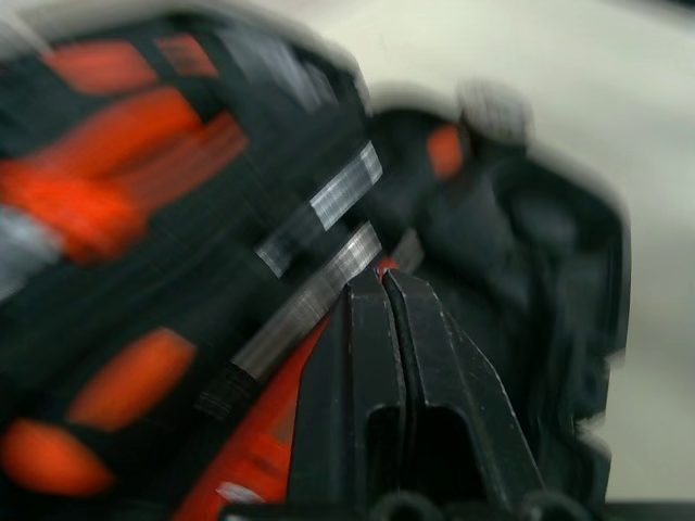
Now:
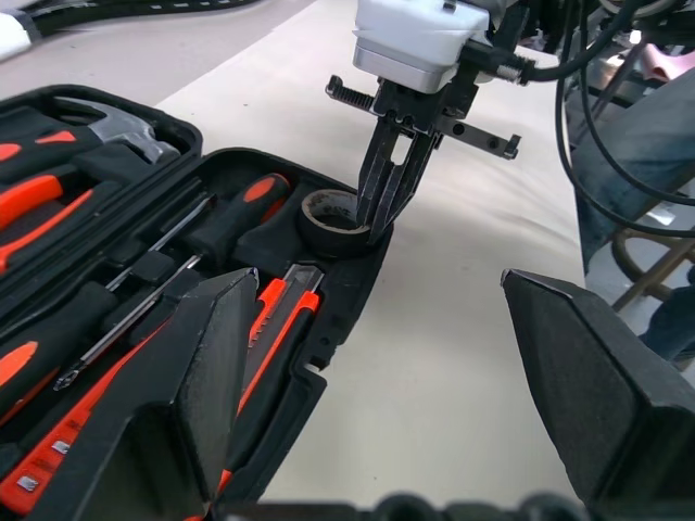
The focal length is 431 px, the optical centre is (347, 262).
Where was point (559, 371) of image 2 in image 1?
on the gripper
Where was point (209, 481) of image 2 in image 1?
on the gripper
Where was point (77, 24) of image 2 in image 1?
out of view
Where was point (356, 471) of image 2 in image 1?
out of view
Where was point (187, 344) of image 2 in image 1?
on the gripper
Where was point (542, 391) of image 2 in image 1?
on the gripper
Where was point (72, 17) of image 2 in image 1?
out of view
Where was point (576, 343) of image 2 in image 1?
on the gripper
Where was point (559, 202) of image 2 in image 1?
out of view
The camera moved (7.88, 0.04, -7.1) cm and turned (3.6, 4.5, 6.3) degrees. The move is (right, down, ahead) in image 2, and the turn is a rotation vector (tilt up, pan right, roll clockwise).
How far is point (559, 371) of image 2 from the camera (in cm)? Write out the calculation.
Same point in image 1: it moves with the camera, so can't triangulate
Depth ≈ 7.8 cm
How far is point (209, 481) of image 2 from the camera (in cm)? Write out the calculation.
Same point in image 1: it moves with the camera, so can't triangulate
Depth ≈ 6.8 cm
